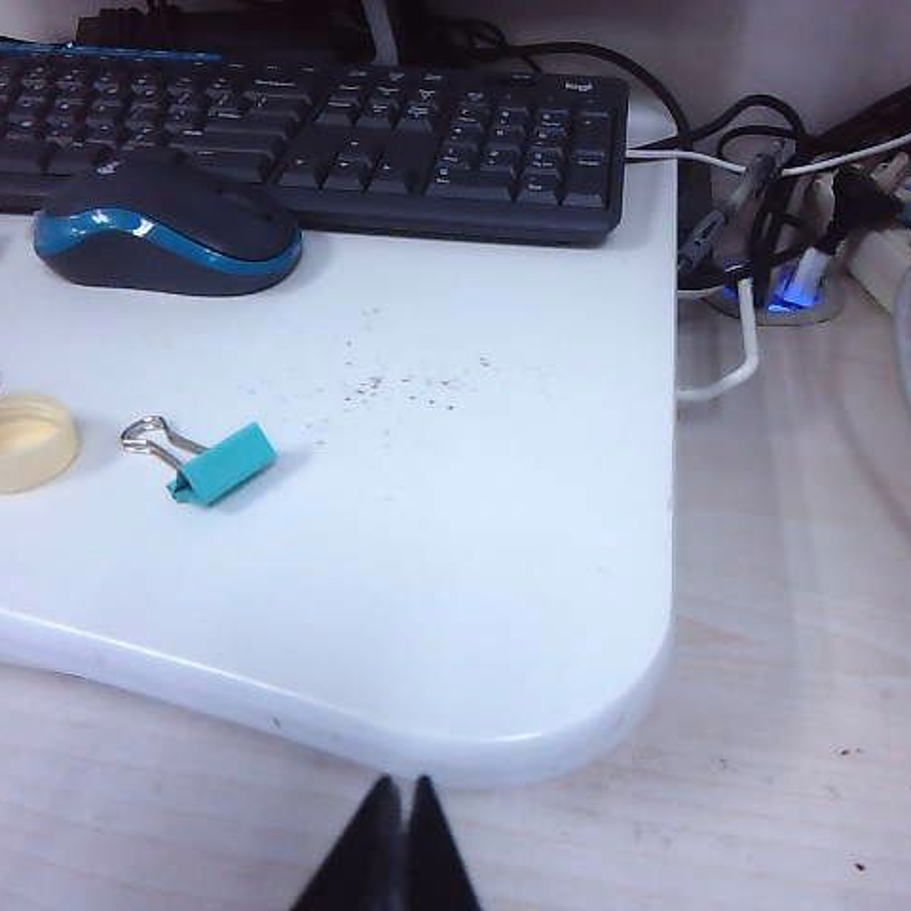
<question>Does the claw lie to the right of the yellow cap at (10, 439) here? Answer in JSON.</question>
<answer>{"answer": true}</answer>
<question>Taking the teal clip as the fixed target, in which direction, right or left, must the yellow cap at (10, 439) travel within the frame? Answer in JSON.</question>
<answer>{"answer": "right"}</answer>
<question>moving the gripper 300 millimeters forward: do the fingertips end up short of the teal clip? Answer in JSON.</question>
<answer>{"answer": false}</answer>
